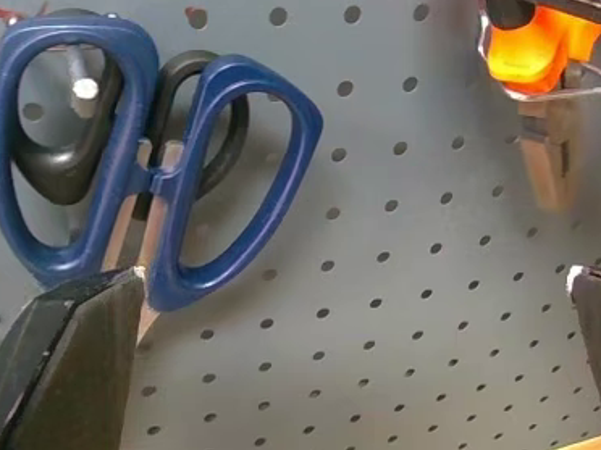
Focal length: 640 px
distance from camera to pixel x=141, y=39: 14.6cm.
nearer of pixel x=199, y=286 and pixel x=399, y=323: Pixel x=199, y=286.
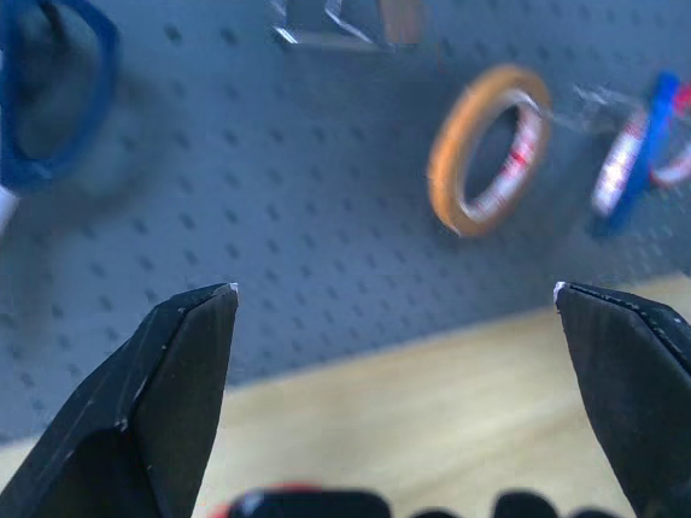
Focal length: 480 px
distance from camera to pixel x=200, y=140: 23.4cm.
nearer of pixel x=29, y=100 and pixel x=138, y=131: Pixel x=29, y=100.
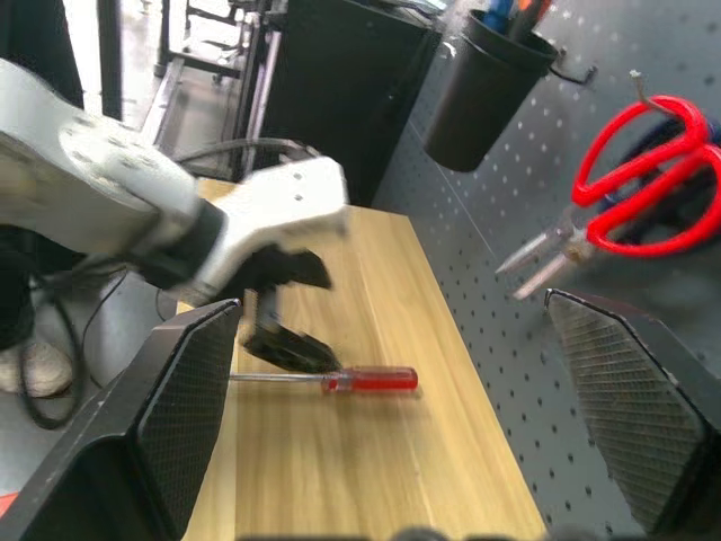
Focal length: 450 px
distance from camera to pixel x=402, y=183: 66.4cm.
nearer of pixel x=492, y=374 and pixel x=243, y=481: Pixel x=243, y=481.
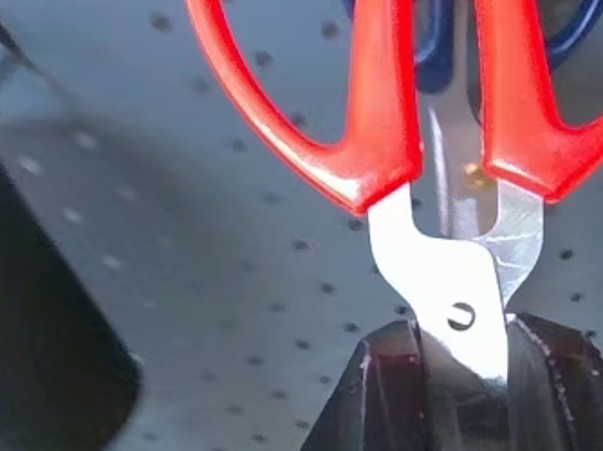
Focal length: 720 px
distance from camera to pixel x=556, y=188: 9.3cm.
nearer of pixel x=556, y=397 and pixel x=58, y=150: Pixel x=556, y=397.
